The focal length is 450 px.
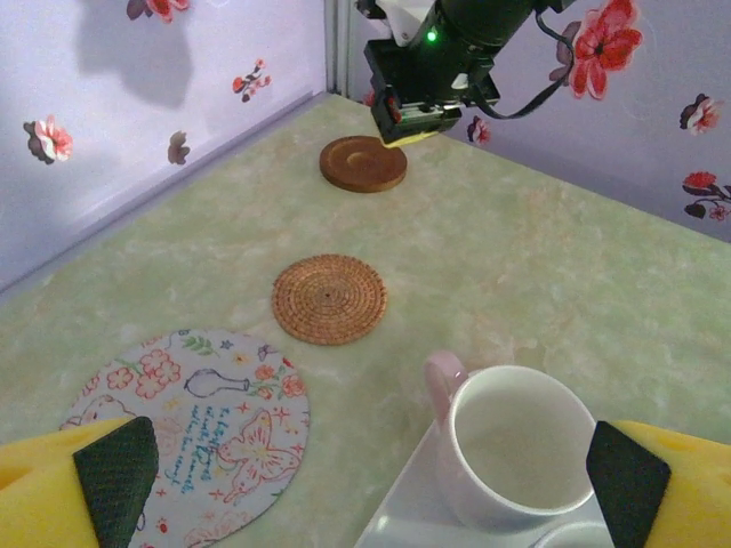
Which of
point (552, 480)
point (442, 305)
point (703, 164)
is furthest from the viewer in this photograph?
point (703, 164)

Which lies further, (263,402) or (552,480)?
(263,402)

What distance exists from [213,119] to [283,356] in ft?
1.138

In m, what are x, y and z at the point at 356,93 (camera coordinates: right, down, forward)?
(-0.014, -0.302, 0.747)

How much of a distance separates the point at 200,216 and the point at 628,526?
18.99 inches

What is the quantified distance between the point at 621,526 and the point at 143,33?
20.94 inches

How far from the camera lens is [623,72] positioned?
1.733 feet

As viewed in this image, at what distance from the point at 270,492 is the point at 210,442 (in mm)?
59

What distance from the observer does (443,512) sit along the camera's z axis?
0.303 meters

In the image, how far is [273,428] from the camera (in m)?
0.338

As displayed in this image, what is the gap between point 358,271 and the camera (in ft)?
1.459

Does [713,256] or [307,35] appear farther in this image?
[307,35]

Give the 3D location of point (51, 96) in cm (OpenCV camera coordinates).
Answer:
(-28.1, -15.9, 39.7)

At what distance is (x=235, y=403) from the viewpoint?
350 millimetres

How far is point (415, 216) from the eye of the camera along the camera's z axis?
1.679ft

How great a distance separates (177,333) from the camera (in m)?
0.391

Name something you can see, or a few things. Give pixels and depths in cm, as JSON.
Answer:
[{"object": "white cup", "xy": [520, 444], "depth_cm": 29.6}]

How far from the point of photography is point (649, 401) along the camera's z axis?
0.370 m
